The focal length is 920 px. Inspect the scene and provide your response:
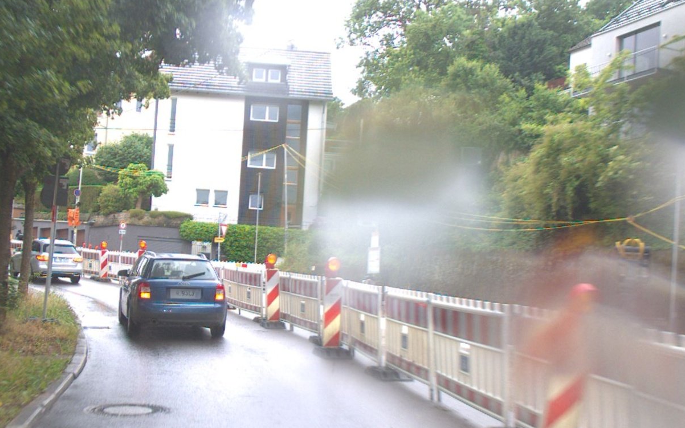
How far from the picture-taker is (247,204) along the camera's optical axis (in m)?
56.3

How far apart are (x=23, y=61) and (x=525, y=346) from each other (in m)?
5.38

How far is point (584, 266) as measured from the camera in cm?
2293

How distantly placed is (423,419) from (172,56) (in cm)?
732

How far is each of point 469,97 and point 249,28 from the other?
161 feet

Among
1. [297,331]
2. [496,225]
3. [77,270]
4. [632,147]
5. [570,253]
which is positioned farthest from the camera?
[77,270]

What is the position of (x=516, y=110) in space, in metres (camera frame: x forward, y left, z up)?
(60.11, -11.14, 6.34)

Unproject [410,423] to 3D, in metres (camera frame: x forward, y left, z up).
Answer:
(8.27, -0.61, -1.80)

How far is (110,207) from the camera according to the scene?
54.8 m

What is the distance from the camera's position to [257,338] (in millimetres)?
15864

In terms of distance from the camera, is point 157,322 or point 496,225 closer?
point 157,322

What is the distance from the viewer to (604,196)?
73.5 ft

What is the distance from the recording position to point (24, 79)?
30.3 ft

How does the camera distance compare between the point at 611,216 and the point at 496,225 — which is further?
the point at 496,225

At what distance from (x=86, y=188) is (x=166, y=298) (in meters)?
45.1

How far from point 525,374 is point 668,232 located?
13821 millimetres

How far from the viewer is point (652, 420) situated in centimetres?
562

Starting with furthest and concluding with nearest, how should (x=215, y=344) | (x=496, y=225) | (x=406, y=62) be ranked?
(x=406, y=62), (x=496, y=225), (x=215, y=344)

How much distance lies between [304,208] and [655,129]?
3697 cm

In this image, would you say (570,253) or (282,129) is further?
(282,129)

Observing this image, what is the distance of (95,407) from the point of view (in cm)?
847

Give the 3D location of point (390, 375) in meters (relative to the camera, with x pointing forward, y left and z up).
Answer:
(11.44, -0.60, -1.92)

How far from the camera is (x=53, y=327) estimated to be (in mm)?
13965
